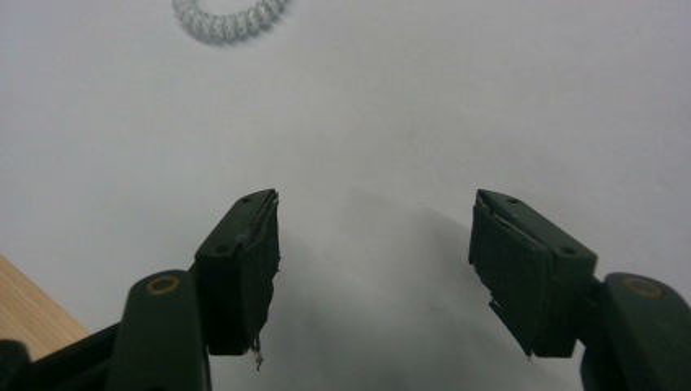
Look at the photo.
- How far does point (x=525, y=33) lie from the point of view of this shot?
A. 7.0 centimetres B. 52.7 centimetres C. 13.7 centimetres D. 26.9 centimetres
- C
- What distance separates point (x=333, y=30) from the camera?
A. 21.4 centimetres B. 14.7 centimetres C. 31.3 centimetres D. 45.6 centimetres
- B
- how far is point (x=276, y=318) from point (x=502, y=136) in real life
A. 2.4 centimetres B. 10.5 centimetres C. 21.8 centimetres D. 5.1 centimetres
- B
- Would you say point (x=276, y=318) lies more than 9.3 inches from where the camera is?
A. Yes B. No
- B
